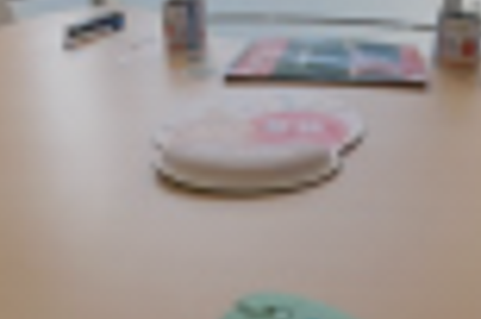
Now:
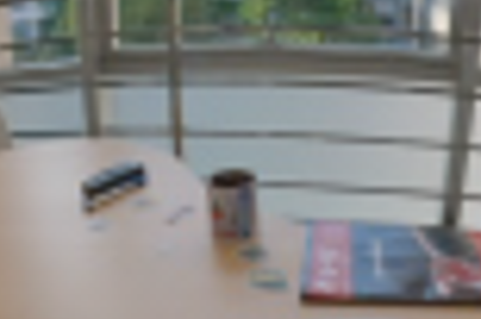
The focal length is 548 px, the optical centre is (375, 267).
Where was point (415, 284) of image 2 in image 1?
[332, 73]
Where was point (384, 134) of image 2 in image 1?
[375, 19]
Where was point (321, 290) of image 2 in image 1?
[243, 73]
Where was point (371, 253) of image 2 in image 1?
[299, 54]
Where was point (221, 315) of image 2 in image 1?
[152, 92]
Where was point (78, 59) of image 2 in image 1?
out of view
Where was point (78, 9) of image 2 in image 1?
out of view
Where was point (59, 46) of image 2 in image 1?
out of view
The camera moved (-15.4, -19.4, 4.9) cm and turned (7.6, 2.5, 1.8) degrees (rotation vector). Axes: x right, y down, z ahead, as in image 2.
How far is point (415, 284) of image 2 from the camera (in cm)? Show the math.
Match in image 1: (332, 73)
Lens distortion: too large to triangulate
Estimated depth ≈ 70.3 cm
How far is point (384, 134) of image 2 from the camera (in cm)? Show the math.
Match in image 1: (375, 19)
Lens distortion: too large to triangulate
Estimated depth ≈ 212.2 cm
